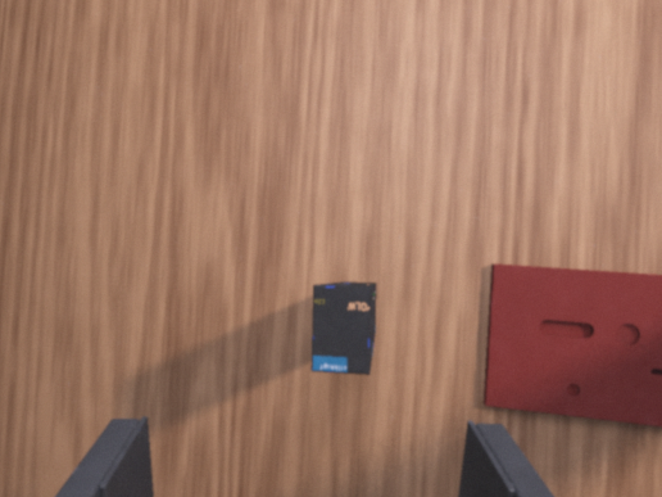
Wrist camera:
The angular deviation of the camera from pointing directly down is 8 degrees.
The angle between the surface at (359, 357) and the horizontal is 0 degrees.
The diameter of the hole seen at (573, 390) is 1 centimeter.
